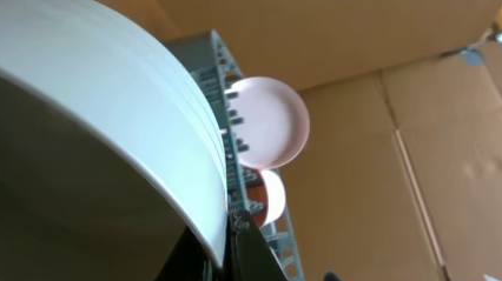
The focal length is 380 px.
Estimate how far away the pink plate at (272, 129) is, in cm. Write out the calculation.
Actual size ≈ 17.7 cm
Opposite edges: (265, 78), (276, 166)
Size in the image = √((276 − 265)² + (166 − 78)²) = 89 px
Distance from the camera = focal length × actual size ÷ size in the image = 380 × 17.7 ÷ 89 = 75.6 cm
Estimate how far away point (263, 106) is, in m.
0.768
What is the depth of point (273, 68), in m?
1.082
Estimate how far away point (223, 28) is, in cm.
85.6
